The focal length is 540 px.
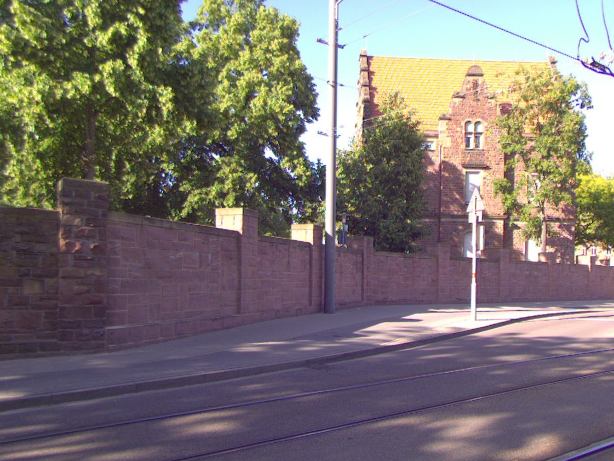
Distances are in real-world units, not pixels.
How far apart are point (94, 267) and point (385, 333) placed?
6165 millimetres

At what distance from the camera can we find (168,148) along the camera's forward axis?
39.2m

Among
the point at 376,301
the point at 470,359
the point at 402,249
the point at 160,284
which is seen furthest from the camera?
the point at 402,249

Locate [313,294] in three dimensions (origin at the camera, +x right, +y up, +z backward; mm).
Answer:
(193, -1929, -16768)

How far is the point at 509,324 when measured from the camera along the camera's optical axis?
15.6 m

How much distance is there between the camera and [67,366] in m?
7.73

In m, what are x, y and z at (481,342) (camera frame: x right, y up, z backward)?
(3.73, -2.31, -11.24)

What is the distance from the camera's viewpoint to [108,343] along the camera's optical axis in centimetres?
921

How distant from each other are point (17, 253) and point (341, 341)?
5722 millimetres

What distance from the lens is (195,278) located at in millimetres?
11572

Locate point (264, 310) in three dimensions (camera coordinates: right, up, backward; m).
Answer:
(-1.10, -2.01, -13.99)

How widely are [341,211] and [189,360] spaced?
57.4 feet

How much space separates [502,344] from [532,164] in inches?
1218

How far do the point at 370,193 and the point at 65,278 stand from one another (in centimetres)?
1914

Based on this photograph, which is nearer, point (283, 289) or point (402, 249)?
point (283, 289)

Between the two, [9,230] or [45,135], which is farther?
[45,135]

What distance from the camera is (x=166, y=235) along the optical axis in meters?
10.7

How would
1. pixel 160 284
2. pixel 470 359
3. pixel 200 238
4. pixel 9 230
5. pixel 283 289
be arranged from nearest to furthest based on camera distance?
pixel 9 230
pixel 470 359
pixel 160 284
pixel 200 238
pixel 283 289

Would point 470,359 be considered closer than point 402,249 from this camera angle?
Yes

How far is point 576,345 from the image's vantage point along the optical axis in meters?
11.3

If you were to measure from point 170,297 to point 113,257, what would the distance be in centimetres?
169

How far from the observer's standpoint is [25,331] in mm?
8686

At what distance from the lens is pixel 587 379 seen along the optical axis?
7573 mm
